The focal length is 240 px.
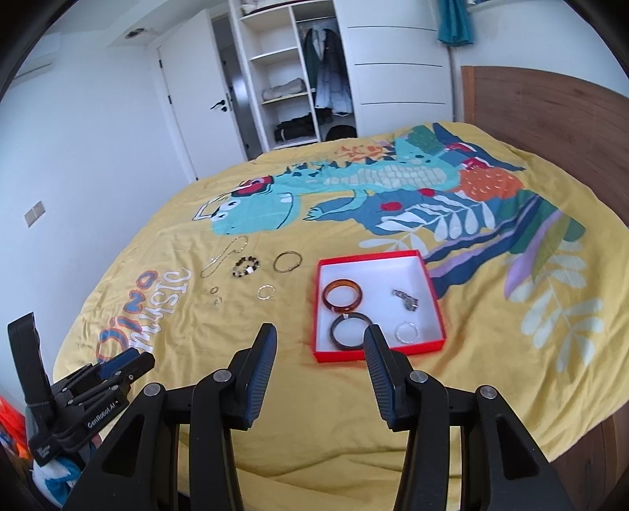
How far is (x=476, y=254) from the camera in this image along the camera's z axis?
441mm

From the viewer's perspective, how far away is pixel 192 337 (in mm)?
435

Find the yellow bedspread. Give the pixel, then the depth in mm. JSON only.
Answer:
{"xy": [491, 373], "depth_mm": 275}

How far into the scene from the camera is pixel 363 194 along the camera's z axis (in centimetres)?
72.6

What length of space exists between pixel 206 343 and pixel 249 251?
0.276 metres

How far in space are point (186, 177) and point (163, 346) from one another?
247.4 centimetres

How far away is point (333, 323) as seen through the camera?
41.0 centimetres

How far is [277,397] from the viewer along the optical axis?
0.327 m

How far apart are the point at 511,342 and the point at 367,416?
26.3 centimetres

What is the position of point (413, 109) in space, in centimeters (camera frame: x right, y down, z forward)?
(65.6, -111.1, 134.1)

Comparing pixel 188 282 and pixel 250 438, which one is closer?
pixel 250 438

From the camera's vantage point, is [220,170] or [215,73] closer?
[215,73]

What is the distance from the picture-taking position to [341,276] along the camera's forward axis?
493 millimetres

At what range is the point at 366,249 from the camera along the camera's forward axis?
53.8 centimetres

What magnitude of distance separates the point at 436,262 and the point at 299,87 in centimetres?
163.7

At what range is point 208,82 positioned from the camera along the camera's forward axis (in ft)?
4.707

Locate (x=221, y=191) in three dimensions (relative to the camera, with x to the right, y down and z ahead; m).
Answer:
(-0.468, -0.363, 1.042)

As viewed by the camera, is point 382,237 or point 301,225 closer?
point 382,237
